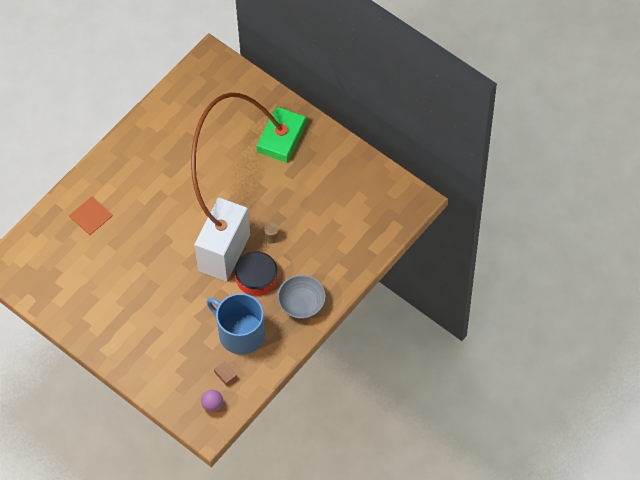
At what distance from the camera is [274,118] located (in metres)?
4.07

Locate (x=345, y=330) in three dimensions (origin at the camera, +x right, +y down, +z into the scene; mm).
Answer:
(62, 221, 4850)

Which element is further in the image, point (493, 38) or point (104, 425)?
point (493, 38)

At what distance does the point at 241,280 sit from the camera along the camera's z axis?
12.904 ft

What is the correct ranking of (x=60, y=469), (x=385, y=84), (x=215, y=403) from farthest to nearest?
(x=60, y=469) → (x=385, y=84) → (x=215, y=403)

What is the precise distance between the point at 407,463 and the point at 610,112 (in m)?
1.11

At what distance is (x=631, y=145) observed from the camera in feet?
16.68

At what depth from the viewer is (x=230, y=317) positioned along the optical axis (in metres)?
3.93

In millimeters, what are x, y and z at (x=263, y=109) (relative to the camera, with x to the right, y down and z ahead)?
(-115, -266, 4042)

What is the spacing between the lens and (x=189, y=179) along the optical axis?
13.397 ft

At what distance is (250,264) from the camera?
3950 mm

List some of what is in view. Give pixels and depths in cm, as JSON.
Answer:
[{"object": "bowl", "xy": [301, 296], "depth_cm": 394.9}, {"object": "block", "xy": [225, 373], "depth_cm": 385.8}]

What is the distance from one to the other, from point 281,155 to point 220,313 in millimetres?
394

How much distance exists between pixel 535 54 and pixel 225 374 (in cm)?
172.5

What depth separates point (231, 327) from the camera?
3.92m

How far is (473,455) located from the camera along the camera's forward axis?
4.69 meters

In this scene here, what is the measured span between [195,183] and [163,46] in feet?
4.86

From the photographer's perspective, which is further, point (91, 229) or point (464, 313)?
point (464, 313)
